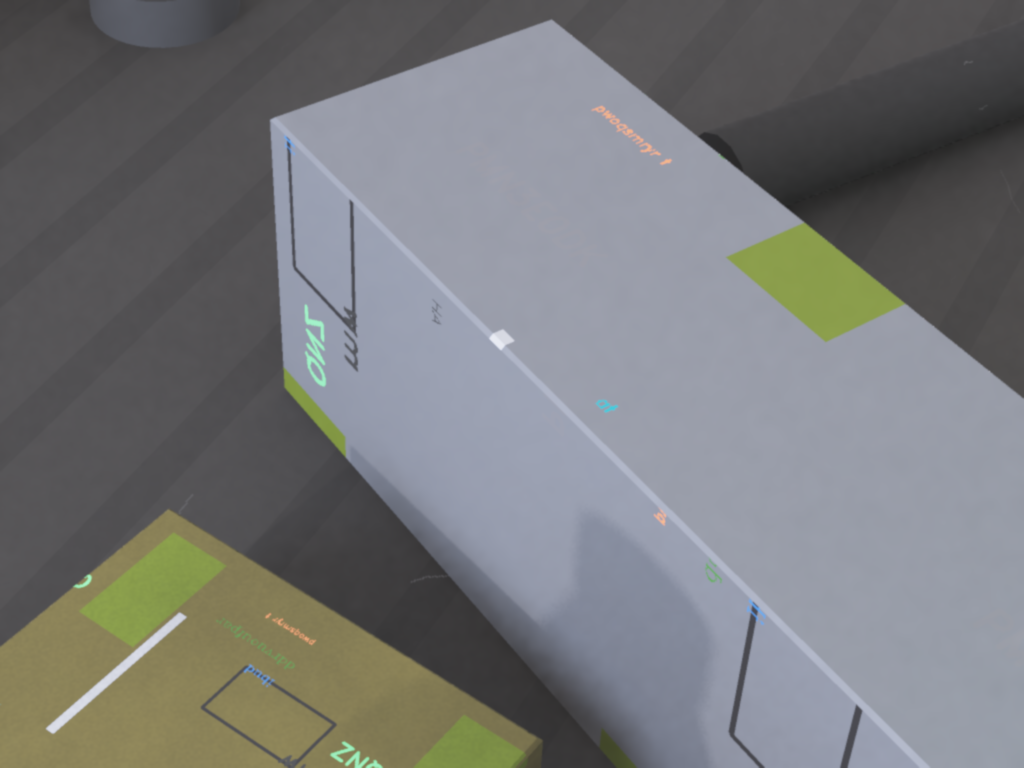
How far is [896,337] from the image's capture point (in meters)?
0.36

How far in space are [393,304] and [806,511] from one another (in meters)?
0.10

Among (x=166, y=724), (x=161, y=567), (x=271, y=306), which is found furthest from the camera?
(x=271, y=306)

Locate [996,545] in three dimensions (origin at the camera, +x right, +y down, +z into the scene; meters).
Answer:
(0.079, 0.026, 0.321)

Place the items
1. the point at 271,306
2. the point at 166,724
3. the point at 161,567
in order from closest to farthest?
the point at 166,724 → the point at 161,567 → the point at 271,306

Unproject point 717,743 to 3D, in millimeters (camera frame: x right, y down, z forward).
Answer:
(35, 62, 339)

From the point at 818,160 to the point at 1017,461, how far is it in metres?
0.17

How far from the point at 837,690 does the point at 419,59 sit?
0.30 meters

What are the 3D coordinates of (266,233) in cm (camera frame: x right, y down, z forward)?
(-6.1, -3.8, 49.2)

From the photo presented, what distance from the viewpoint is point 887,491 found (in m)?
0.33

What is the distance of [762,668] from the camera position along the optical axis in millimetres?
316

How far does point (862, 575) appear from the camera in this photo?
0.32 metres

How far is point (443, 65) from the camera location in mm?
415

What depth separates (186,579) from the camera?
0.37m

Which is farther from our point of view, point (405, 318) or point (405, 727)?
point (405, 318)

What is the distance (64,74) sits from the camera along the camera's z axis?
53.9 centimetres

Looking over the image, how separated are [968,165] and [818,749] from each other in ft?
0.83

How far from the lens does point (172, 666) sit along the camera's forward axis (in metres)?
0.36

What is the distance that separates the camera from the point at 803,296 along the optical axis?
0.36m

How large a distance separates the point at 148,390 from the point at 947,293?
19.5 centimetres

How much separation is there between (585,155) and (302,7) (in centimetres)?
20.0

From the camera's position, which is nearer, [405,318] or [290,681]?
[290,681]
